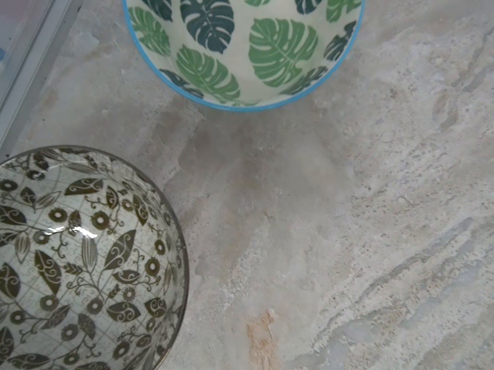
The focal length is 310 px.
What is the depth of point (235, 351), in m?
0.202
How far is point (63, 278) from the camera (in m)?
0.191
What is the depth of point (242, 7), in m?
0.203
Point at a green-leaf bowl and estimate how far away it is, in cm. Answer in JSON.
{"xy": [245, 11], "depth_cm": 20.3}
